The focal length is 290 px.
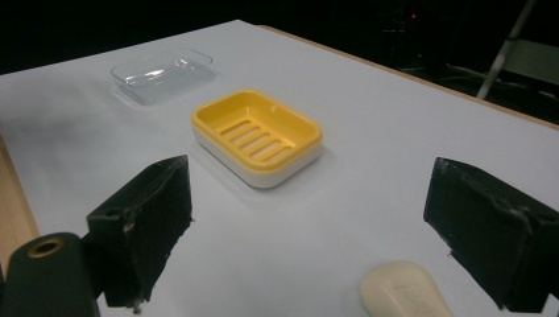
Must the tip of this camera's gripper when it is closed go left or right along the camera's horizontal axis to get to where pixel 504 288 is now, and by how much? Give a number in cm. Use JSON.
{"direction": "right", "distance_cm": 4.0}

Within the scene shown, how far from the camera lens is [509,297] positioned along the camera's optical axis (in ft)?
0.202

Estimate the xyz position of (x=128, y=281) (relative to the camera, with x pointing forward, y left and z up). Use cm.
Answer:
(6.3, 3.3, -2.7)

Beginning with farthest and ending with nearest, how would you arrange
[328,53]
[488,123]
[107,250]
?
[328,53], [488,123], [107,250]

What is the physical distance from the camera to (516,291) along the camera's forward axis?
0.060 m

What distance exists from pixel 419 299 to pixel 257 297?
0.345ft

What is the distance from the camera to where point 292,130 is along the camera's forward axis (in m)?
0.322

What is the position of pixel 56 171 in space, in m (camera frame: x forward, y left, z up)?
(0.296, 0.232, -0.013)

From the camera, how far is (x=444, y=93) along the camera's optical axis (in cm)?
43.5

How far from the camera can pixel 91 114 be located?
1.241 feet

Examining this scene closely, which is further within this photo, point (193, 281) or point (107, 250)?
point (193, 281)

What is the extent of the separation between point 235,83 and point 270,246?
11.43 inches

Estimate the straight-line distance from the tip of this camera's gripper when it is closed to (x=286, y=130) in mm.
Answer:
217

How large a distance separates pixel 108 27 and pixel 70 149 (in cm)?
57.1

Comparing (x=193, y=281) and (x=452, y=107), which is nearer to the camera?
(x=193, y=281)

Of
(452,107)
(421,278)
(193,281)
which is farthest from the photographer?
(452,107)

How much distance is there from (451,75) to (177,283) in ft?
7.525

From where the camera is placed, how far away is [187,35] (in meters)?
0.621

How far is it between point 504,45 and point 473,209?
180.6 cm

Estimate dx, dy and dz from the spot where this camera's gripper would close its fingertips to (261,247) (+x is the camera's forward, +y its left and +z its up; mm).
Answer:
(119, 23, -66)

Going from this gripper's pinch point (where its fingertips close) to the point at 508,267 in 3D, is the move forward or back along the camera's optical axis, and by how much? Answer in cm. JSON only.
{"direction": "back", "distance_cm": 5.1}

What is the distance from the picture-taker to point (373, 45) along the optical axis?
207.0cm

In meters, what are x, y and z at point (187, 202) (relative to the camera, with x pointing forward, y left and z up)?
(0.085, 0.027, -0.013)

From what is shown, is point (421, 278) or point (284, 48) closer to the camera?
point (421, 278)

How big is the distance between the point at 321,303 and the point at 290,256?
41 millimetres

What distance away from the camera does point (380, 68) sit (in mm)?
504

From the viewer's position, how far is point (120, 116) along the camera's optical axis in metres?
0.374
